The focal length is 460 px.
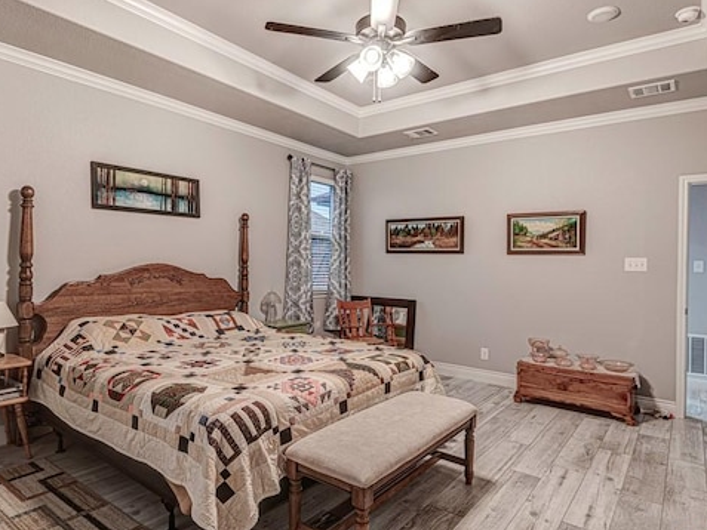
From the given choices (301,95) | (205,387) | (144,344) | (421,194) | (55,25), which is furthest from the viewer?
(421,194)

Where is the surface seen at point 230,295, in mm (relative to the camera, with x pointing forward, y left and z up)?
(4447, 1198, -293)

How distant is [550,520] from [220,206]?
3.67m

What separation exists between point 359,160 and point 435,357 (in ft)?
8.70

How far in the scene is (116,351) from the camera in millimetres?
3077

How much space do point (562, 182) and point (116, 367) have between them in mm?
4185

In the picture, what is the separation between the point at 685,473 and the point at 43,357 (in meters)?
4.17

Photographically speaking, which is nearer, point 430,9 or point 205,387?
point 205,387

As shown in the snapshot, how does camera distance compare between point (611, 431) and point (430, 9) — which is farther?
point (611, 431)

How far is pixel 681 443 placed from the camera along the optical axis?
11.2 feet

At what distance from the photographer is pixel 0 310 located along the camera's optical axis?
2882 millimetres

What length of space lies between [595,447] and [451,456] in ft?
4.14

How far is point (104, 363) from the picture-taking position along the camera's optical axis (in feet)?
8.85

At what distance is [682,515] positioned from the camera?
2438 millimetres

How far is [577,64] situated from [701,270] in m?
2.78

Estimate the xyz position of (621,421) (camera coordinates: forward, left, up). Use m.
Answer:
(3.84, -2.17, -1.27)

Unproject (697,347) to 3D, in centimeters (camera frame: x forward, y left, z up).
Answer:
(506, -364, -87)

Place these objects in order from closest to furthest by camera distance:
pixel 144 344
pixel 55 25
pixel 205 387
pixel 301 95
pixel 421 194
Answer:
1. pixel 205 387
2. pixel 55 25
3. pixel 144 344
4. pixel 301 95
5. pixel 421 194

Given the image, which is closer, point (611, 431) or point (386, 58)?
point (386, 58)

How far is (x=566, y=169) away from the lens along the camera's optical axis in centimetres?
458

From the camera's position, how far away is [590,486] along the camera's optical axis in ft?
8.98

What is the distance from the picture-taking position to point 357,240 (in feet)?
19.9

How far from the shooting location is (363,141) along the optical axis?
207 inches
